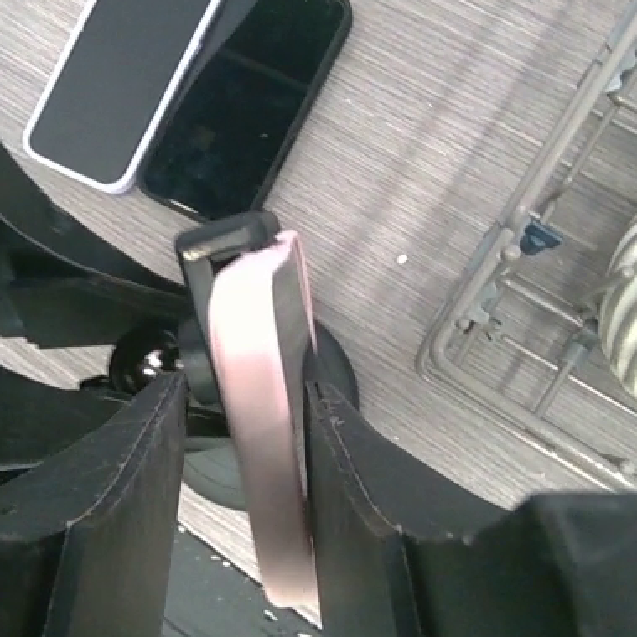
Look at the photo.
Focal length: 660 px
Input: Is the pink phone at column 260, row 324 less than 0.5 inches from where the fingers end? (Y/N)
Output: N
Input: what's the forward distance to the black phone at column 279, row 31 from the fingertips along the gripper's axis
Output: About 28.1 centimeters along the axis.
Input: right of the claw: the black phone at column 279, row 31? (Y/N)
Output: Y
